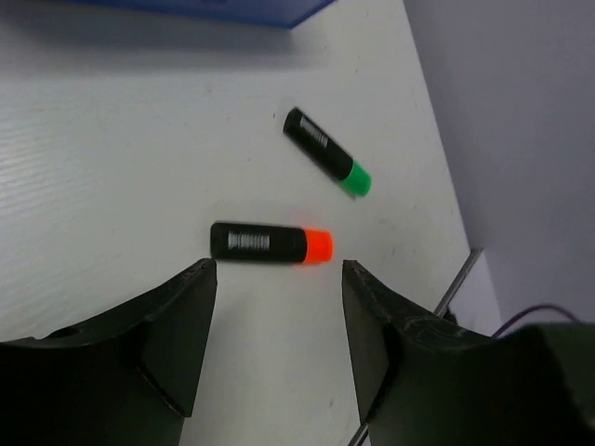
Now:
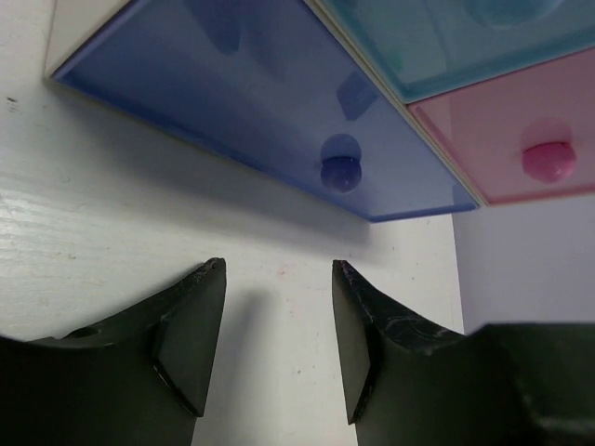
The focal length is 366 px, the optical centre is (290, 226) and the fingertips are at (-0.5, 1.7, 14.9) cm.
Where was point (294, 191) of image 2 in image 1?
[199, 22]
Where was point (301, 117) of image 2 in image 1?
out of view
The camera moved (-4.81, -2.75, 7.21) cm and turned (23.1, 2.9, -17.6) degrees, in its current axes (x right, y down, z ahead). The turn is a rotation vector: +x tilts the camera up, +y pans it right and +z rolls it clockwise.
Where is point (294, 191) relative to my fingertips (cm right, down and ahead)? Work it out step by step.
Match in image 1: (199, 22)
Lens distortion: small
Corrected for the turn = (199, 22) rotated by (-23.1, -2.9, 17.6) degrees = (230, 167)
Shift in x = 230 - 294 = -64 px
Pixels from centre = 230 - 290 = -60 px
Depth = (focal length * move right - pixels from centre * move ahead) / shift = (366 * (-4.81) - (-60) * 7.21) / (-64) = (-1760.46 - (-432.6)) / (-64) = -1327.86 / (-64) = 20.7 cm
Right of the camera = (x - centre x) * depth / focal length = (294 - 290) * 20.7 / 366 = 0.2 cm
Down from the camera = (y - centre y) * depth / focal length = (191 - 226) * 20.7 / 366 = -2.0 cm
Offset = (right, down, depth) - fingertips = (0.2, -2.0, 20.7) - (-0.5, 1.7, 14.9) = (0.7, -3.7, 5.8) cm
Would closing now pinch that exact spot? no
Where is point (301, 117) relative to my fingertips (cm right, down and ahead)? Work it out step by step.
Match in image 1: out of view, so can't triangulate
Depth by eye ~ 13.0 cm
Right of the camera = (x - centre x) * depth / focal length = (301 - 290) * 13.0 / 366 = 0.4 cm
Down from the camera = (y - centre y) * depth / focal length = (117 - 226) * 13.0 / 366 = -3.9 cm
Offset = (right, down, depth) - fingertips = (0.4, -3.9, 13.0) - (-0.5, 1.7, 14.9) = (0.9, -5.6, -1.9) cm
Would closing now pinch that exact spot? no
